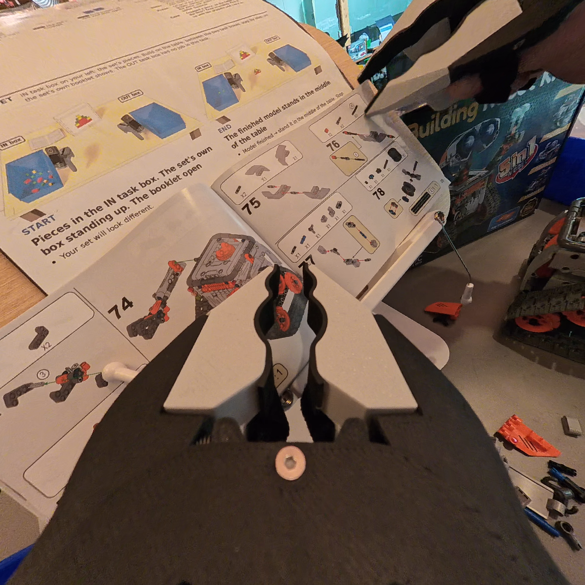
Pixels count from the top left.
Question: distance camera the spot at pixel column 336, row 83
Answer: 0.221 m

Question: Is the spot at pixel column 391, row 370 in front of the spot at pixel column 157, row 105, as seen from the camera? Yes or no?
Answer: yes

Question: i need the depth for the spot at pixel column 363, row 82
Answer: 0.229 m

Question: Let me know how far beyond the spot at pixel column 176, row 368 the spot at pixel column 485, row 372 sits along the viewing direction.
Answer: 0.205 m

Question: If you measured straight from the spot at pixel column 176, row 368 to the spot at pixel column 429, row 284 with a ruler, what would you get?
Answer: 0.395 m

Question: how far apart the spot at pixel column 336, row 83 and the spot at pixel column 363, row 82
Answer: 0.029 m

